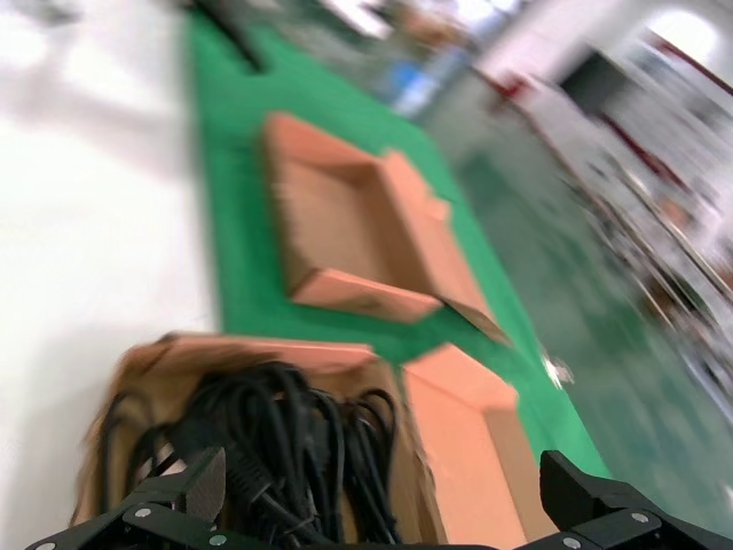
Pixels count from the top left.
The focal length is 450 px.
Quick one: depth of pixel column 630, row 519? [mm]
about 98 millimeters
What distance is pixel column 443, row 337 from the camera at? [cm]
about 56.5 centimeters
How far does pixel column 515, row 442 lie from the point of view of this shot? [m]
about 0.500 meters
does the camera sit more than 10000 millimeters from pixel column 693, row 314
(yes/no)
no
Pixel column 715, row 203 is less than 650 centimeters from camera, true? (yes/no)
yes
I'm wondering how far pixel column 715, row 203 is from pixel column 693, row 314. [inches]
about 48.0 inches
